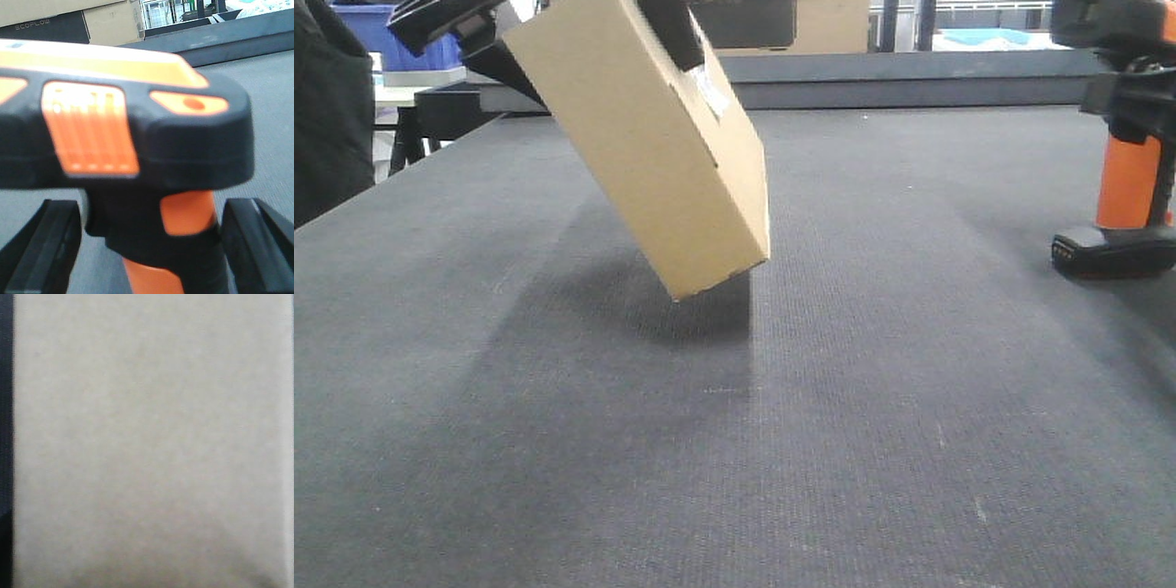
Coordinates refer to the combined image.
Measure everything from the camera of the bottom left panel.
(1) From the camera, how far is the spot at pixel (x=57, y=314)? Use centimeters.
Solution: Approximately 7.5 cm
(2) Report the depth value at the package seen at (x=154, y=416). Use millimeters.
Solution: Approximately 76 mm
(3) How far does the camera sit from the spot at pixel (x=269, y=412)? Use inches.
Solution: Approximately 3.0 in
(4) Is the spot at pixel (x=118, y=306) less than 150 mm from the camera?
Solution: Yes
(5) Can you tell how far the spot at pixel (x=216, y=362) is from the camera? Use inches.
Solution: Approximately 3.0 in
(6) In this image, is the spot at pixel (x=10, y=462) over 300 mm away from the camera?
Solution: No
